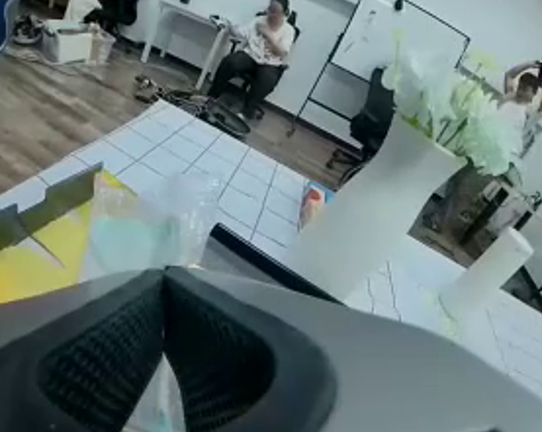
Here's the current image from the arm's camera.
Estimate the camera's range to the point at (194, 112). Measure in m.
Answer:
Estimated at 2.35 meters.
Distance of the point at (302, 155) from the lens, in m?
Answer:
2.83 meters, roughly.
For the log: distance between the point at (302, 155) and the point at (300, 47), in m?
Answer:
~1.21 meters
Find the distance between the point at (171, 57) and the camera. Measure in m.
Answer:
The camera is 3.19 meters from the point at (171, 57).
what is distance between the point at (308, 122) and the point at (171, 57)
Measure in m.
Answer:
Roughly 1.88 meters in a straight line.
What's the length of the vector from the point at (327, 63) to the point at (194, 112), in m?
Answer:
It comes to 1.53 meters.
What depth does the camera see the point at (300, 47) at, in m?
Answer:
It's about 2.93 meters away.
